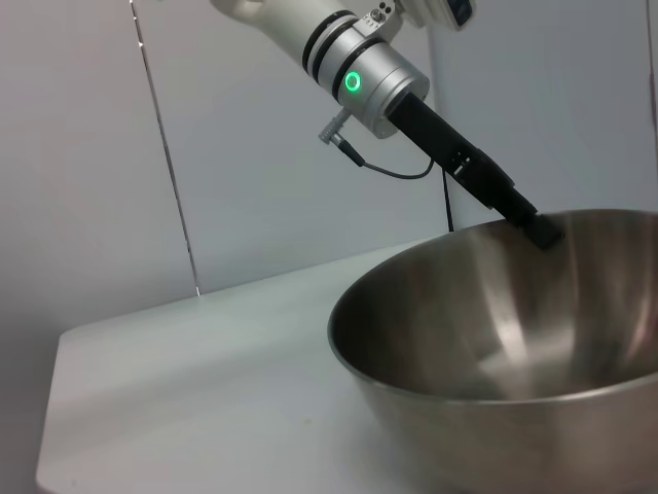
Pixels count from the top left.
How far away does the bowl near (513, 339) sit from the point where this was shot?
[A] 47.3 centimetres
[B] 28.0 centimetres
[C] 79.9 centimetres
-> [A]
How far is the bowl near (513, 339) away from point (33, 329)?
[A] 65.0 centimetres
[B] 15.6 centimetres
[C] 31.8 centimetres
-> [A]
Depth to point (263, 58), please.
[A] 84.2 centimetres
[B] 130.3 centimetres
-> [A]
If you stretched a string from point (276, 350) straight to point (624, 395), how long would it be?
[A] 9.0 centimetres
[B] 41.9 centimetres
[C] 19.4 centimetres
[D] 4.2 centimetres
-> [B]
